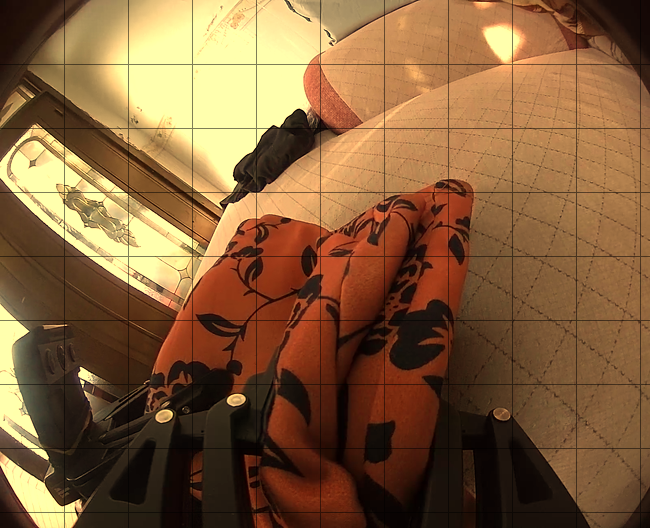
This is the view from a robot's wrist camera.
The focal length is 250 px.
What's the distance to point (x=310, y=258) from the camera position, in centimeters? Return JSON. {"result_cm": 19.4}
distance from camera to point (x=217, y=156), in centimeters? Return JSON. {"result_cm": 102.1}
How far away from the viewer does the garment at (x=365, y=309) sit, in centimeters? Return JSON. {"result_cm": 9.0}
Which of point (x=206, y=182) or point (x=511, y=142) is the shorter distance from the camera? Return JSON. {"result": "point (x=511, y=142)"}
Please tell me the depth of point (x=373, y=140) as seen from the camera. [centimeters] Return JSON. {"result_cm": 38.5}
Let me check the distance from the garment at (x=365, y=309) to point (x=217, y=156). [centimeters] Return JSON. {"result_cm": 126.3}
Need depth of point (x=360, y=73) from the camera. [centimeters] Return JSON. {"result_cm": 41.9}
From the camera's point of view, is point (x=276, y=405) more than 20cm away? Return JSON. {"result": false}
